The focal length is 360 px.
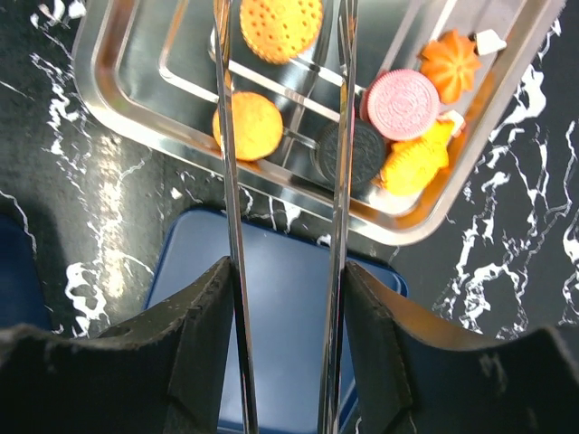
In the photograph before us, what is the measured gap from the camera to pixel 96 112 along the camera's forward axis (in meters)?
0.207

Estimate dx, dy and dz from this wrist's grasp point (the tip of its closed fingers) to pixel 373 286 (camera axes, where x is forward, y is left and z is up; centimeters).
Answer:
(-3.9, -2.7, -0.1)

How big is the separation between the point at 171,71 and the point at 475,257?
10.32 inches

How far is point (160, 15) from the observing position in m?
0.207

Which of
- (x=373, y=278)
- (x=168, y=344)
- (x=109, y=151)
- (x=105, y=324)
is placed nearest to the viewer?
(x=168, y=344)

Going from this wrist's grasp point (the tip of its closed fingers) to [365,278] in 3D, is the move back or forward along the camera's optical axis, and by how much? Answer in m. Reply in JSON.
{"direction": "back", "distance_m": 0.031}

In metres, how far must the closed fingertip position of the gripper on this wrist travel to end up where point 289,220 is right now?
0.107

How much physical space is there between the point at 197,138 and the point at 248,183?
43mm

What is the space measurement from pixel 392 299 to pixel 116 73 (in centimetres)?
20.6

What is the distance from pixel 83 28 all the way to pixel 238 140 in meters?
0.104

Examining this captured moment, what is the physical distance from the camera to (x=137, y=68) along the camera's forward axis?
0.698ft

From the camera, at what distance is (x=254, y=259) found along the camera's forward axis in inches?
10.19

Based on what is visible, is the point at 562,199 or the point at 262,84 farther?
the point at 562,199

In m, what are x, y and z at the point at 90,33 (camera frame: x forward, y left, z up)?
(0.196, 0.114, 0.105)

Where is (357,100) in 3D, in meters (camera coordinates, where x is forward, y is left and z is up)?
(0.235, -0.043, 0.080)

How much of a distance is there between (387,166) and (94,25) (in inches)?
7.60

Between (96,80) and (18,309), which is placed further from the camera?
(18,309)

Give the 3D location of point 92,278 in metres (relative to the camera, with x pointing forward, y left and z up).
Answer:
(0.246, 0.140, -0.041)

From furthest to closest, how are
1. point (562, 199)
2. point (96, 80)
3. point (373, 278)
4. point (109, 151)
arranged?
point (562, 199)
point (109, 151)
point (96, 80)
point (373, 278)

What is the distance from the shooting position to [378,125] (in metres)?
0.229

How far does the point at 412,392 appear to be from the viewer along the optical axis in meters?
0.064

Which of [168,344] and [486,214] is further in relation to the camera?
[486,214]

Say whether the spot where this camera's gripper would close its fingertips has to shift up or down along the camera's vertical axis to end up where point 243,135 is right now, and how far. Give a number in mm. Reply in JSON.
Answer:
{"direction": "up", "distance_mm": 73}

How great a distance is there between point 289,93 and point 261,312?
160 millimetres

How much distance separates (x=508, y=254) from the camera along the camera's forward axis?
0.947 feet

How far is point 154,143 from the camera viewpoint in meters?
0.216

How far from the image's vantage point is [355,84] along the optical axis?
9.16 inches
